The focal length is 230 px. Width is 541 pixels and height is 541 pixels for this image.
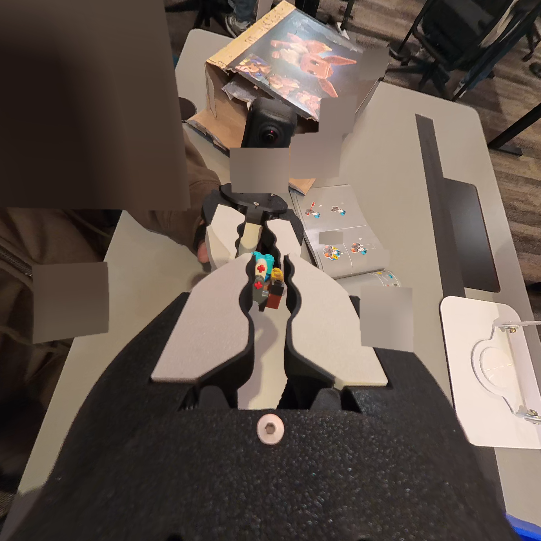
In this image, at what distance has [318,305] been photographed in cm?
9.1

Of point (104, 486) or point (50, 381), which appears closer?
point (104, 486)

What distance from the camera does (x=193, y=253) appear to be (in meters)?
0.351

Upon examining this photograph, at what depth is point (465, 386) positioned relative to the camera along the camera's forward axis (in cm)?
36.1

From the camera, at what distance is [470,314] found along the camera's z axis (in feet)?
1.330

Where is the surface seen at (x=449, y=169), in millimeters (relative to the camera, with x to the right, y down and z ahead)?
(412, -232, 522)

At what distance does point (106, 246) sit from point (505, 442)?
2.241 feet

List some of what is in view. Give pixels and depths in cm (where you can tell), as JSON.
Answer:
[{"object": "open manual", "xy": [336, 228]}, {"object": "torn set box", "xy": [278, 67], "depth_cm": 41.0}, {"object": "white clipboard", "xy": [483, 374], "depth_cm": 36.8}, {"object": "table", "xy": [395, 122], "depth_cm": 53.9}]

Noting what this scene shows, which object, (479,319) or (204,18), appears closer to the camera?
(479,319)

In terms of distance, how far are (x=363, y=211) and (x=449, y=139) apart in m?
0.349

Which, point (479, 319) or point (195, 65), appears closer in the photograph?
point (479, 319)

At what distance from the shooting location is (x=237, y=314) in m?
0.085

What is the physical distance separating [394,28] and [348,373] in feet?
11.427

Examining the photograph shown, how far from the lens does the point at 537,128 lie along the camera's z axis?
2.216 m

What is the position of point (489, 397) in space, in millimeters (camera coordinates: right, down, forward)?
(350, 203, 363)

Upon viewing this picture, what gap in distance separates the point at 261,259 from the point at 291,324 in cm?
6.9

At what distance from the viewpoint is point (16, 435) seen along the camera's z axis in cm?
29.1

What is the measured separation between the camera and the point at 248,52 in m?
0.407
